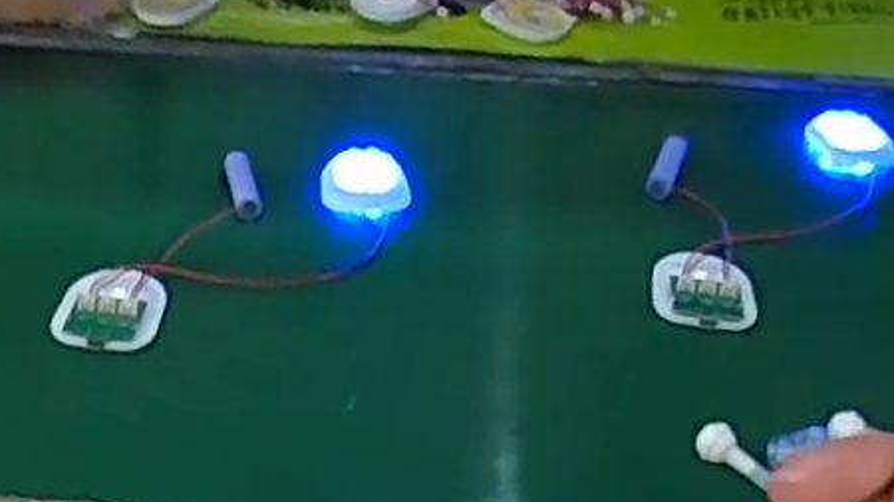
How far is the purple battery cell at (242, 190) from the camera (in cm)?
67.8
